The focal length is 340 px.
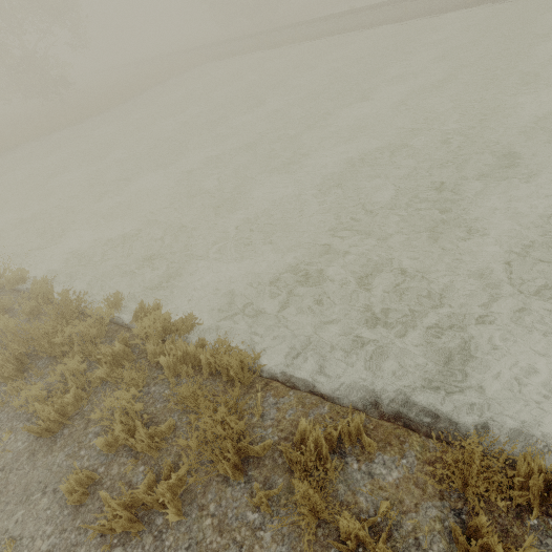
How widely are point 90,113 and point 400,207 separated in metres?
25.4

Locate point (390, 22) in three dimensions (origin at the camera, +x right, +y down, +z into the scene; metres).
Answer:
(7.86, -17.21, 22.35)

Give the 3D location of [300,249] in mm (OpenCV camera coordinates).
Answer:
(517, -541, 6742)

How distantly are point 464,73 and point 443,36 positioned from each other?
8.48 metres

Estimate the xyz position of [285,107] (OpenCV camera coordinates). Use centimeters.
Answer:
(49, -747, 1489)

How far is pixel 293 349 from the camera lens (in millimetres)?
4802

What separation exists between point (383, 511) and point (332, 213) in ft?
18.8

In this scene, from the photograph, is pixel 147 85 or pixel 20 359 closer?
pixel 20 359

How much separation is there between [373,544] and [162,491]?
1.85 meters

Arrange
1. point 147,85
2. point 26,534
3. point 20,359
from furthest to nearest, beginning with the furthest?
point 147,85 > point 20,359 > point 26,534

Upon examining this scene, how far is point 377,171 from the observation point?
8285mm

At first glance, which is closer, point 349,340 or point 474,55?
point 349,340

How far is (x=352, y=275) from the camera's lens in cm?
575

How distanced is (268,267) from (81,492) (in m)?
4.27

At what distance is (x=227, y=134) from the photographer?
45.8ft

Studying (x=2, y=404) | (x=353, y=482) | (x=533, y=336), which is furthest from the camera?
(x=2, y=404)

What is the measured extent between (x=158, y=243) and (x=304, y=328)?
5031mm

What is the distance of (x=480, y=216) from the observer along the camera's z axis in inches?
236

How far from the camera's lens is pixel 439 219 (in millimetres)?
6238

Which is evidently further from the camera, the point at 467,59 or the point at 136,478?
the point at 467,59

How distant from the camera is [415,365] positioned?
13.6 feet
